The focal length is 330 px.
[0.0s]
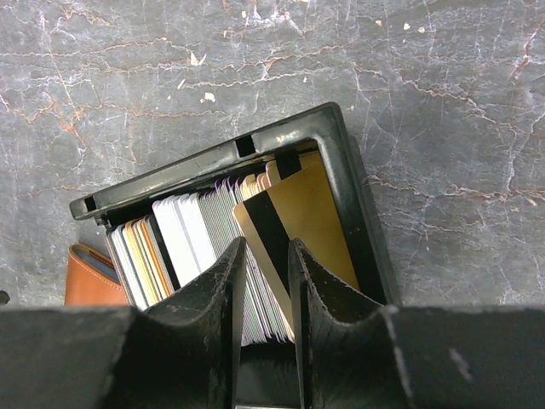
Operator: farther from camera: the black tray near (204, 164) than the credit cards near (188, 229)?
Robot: No.
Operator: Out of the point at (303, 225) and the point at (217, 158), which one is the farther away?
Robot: Checking the point at (303, 225) against the point at (217, 158), the farther from the camera turns out to be the point at (303, 225).
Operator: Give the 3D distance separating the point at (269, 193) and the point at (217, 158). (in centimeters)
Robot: Going straight from the point at (269, 193) to the point at (217, 158) covers 3.0cm.
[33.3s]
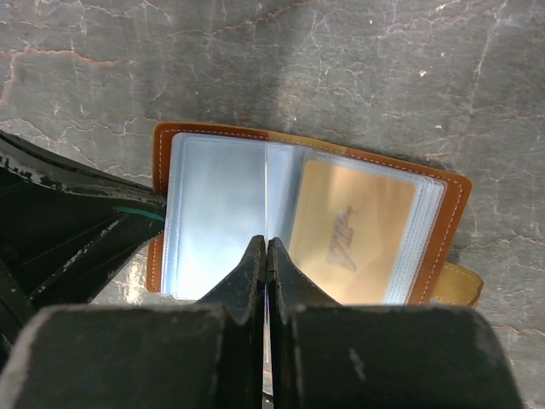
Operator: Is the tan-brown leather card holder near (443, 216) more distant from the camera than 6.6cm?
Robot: Yes.
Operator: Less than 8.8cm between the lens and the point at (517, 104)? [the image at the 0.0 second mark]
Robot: No.
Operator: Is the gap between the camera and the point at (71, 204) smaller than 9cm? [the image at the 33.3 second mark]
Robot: No.
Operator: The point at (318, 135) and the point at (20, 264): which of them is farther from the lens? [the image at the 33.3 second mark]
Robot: Checking the point at (318, 135) against the point at (20, 264), the farther from the camera turns out to be the point at (318, 135).
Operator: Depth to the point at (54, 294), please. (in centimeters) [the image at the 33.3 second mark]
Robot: The estimated depth of the point at (54, 294) from the camera is 12.7cm.
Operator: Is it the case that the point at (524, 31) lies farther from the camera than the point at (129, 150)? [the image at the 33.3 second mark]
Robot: No.
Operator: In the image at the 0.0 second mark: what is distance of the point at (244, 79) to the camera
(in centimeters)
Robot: The image puts the point at (244, 79) at a depth of 19.9cm.
